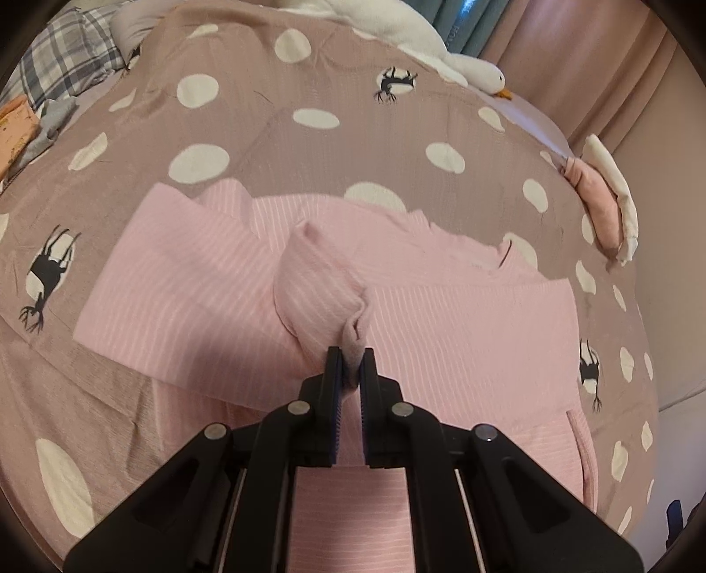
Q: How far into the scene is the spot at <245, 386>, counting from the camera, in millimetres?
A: Approximately 120 millimetres.
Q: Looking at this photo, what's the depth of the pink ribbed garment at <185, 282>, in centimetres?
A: It's 13.2 centimetres away.
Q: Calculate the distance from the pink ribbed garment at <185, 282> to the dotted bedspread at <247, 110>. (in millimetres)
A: Estimated: 299 millimetres.
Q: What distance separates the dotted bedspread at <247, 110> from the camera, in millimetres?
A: Somewhere near 297 millimetres.
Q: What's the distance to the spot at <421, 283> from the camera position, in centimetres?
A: About 22.4 centimetres.
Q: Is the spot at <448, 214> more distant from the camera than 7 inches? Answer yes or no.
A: yes
